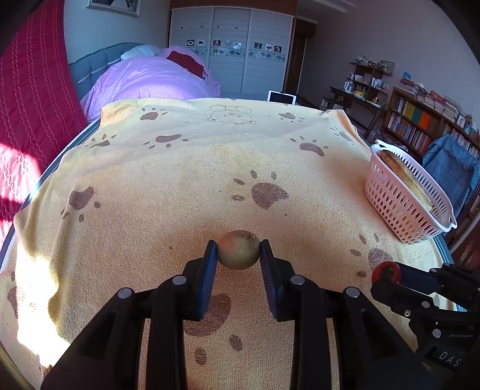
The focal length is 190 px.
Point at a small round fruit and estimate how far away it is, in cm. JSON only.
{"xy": [238, 250], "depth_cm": 10.9}
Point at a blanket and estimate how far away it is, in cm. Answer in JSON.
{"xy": [150, 78], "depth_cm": 79.8}
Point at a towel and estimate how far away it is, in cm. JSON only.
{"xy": [186, 192], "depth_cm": 19.6}
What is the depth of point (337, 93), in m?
2.314
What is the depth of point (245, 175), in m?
0.227
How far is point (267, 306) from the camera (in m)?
0.123
